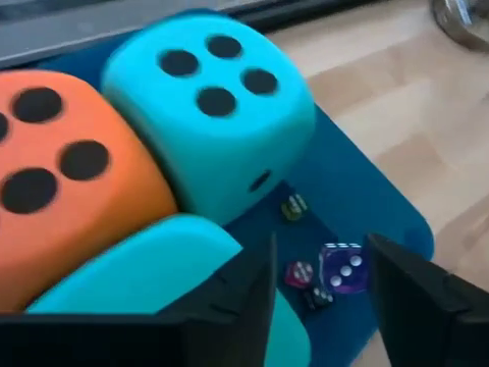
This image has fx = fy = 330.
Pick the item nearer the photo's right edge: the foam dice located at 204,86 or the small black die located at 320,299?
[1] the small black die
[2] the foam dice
[1] the small black die
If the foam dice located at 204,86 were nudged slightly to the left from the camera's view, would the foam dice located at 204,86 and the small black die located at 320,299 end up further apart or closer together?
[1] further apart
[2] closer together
[1] further apart
